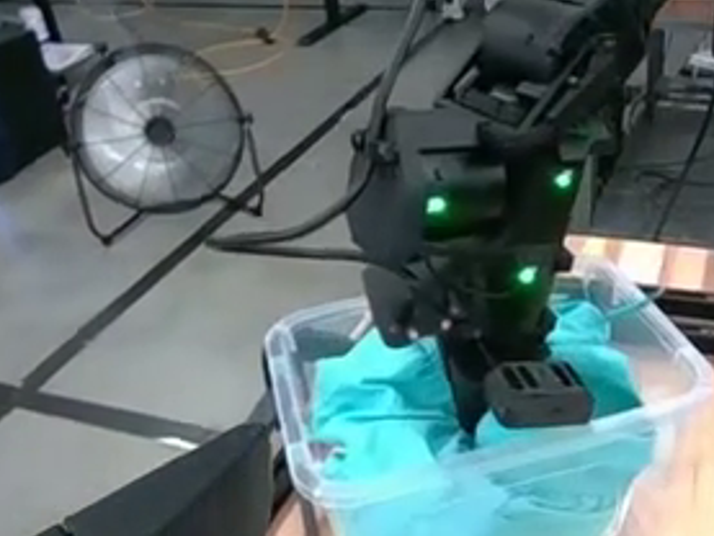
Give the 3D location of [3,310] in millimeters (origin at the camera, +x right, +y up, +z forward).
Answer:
(-1050, -133, 2635)

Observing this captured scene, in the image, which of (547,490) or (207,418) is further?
(207,418)

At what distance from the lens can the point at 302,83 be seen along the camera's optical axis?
4.113 m

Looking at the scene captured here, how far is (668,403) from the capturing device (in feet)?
1.477

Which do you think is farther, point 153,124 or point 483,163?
point 153,124

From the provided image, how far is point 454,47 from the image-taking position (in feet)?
1.424

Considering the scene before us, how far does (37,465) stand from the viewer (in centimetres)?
198.7

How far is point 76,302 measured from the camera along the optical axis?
2.629 metres

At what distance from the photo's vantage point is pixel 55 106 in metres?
3.735

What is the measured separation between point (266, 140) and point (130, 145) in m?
0.760

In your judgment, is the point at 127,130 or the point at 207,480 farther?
the point at 127,130

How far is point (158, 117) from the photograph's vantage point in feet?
9.483

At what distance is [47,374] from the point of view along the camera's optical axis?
230.1 centimetres

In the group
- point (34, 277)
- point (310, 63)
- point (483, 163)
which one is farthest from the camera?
point (310, 63)

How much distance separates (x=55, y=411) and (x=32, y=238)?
105.8 centimetres

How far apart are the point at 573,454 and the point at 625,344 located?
13.2 cm

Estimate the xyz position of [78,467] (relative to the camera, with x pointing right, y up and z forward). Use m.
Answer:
(-0.627, -0.457, 1.956)

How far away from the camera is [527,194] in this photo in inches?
16.50

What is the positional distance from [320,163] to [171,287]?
0.928 m

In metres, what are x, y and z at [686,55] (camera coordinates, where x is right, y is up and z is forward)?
(1.296, 0.836, 3.196)

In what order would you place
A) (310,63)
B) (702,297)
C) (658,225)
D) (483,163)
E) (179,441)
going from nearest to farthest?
(483,163) < (702,297) < (179,441) < (658,225) < (310,63)

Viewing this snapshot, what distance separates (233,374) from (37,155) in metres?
1.908

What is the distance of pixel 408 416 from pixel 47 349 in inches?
83.29
